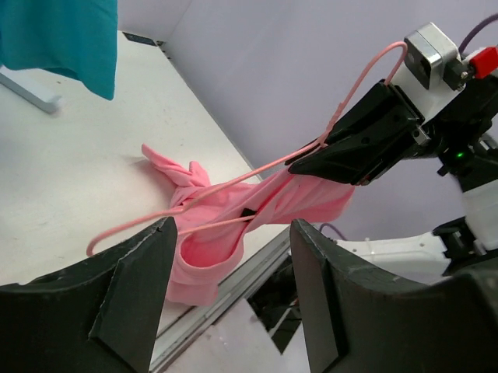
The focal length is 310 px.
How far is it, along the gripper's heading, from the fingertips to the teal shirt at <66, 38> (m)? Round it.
0.21
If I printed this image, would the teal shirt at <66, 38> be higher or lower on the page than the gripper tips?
higher
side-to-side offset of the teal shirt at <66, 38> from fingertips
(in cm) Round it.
16 to the left
